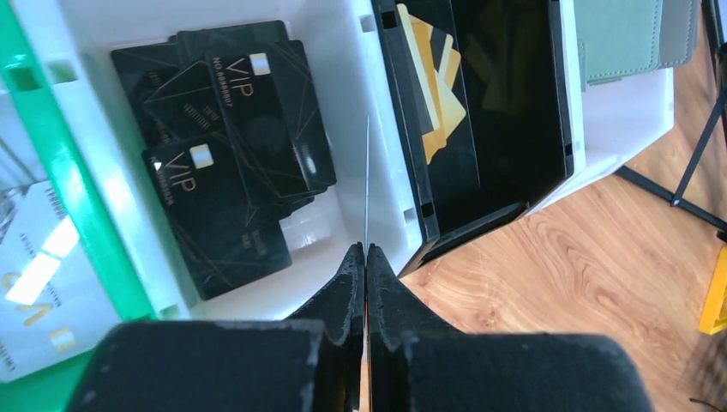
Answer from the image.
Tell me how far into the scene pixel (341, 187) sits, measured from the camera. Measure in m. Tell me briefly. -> Pixel (341, 187) has a depth from the camera of 0.227m.
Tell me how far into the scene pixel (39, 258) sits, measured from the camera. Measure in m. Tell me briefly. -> Pixel (39, 258) has a depth from the camera of 0.171m.
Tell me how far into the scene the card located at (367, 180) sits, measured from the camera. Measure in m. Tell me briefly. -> The card located at (367, 180) has a depth from the camera of 0.196m.
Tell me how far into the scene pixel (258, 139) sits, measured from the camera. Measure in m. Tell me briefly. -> Pixel (258, 139) has a depth from the camera of 0.202m.
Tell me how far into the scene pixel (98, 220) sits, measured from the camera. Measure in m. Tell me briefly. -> Pixel (98, 220) has a depth from the camera of 0.124m.
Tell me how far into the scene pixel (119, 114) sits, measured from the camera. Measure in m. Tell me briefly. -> Pixel (119, 114) has a depth from the camera of 0.163m.
